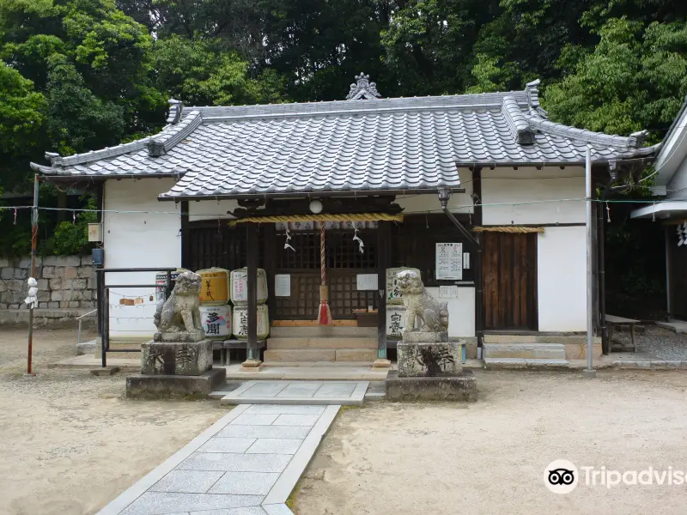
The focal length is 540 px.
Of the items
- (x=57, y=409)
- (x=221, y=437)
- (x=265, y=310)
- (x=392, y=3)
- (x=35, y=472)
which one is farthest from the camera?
(x=392, y=3)

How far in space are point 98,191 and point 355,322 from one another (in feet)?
21.1

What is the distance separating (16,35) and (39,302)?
9.59 m

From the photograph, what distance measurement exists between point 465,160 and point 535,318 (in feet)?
11.7

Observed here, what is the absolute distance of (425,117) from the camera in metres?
13.9

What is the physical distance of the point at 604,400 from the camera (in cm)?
808

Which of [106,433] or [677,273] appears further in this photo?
[677,273]

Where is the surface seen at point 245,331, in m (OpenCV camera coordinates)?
(-2.02, 1.53, 11.14)

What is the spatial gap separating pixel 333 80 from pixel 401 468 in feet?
75.8

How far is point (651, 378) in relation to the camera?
958 cm

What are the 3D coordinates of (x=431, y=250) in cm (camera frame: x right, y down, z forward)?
(185, -15, 1133)

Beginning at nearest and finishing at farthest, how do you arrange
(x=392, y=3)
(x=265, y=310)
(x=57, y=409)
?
(x=57, y=409), (x=265, y=310), (x=392, y=3)

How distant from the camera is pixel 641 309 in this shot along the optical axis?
18.5 meters

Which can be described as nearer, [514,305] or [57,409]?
[57,409]

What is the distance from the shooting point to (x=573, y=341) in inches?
427

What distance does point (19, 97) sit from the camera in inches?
679

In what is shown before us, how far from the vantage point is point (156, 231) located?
39.6 feet

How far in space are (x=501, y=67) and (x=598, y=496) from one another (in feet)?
64.0

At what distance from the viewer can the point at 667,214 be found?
15.3 m

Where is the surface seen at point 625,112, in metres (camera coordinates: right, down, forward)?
(8.09, -4.17, 15.36)

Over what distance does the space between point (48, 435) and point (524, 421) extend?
6089mm

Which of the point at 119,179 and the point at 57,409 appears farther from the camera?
the point at 119,179

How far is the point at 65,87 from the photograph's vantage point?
18.3 meters
